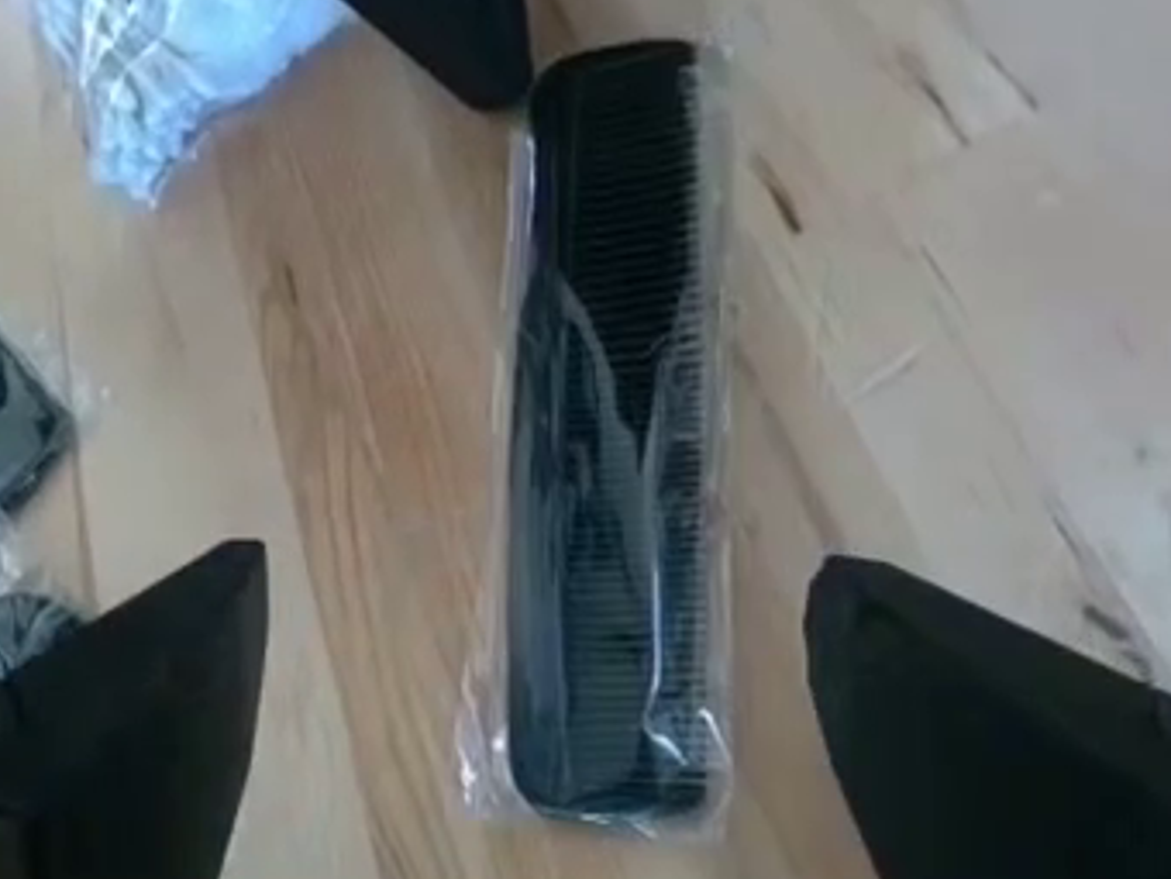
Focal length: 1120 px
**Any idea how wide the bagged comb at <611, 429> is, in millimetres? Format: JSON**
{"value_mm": 33}

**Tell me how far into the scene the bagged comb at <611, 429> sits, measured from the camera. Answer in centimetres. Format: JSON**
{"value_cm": 17.1}

